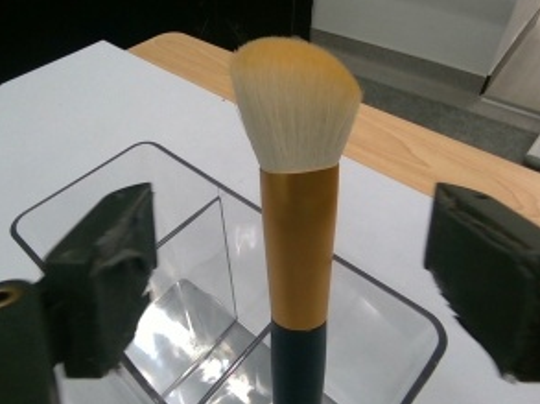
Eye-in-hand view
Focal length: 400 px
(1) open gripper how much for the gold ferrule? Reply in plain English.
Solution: It measures about 0.018m.
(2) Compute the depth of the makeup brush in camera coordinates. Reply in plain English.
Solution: 0.089m, roughly.
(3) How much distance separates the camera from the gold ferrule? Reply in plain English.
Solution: Its depth is about 0.100m.
